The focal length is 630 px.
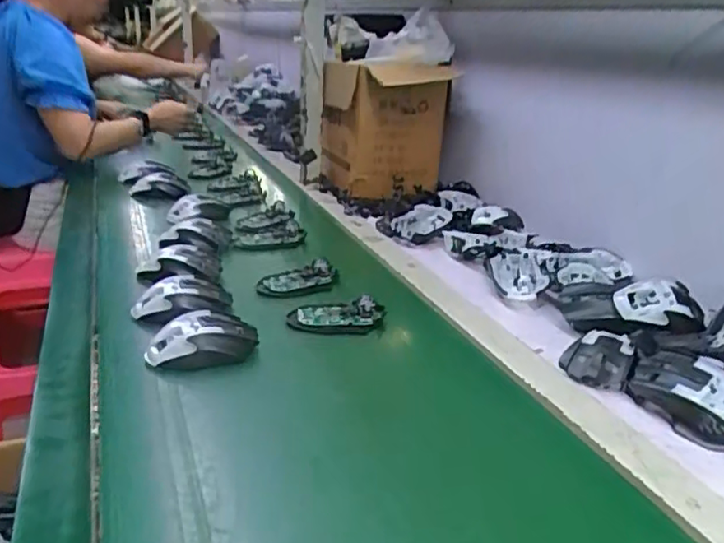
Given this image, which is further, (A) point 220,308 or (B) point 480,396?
(A) point 220,308

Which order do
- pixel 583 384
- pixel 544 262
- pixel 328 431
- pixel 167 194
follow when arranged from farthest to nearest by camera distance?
pixel 167 194
pixel 544 262
pixel 583 384
pixel 328 431

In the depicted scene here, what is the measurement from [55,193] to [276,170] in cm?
51.3

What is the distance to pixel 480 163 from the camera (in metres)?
1.275

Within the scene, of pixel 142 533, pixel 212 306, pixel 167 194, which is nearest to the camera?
pixel 142 533

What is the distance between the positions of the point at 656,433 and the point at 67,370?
56.5cm

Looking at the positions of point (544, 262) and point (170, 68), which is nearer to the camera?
point (544, 262)

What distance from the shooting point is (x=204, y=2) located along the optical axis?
2672mm

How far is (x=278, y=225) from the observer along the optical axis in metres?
1.069

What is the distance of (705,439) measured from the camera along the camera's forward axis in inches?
22.26

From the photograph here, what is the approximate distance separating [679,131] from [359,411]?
24.53 inches

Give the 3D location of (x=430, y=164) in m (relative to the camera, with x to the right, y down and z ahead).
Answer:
(0.139, -0.217, 1.271)

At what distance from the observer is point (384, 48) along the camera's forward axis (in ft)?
4.194

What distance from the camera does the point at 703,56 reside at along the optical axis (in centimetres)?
74.6

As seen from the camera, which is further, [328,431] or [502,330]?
[502,330]

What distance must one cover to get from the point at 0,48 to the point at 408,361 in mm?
1247

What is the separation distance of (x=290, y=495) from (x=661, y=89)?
715 millimetres

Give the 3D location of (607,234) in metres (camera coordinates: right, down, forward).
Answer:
(0.430, -0.064, 1.105)

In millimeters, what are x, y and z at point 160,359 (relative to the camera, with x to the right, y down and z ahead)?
(-209, 92, 652)

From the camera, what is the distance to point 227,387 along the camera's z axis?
0.639 m

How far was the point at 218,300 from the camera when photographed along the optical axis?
2.526 feet

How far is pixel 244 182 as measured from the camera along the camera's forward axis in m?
1.329

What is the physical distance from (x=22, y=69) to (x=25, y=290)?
0.491 m
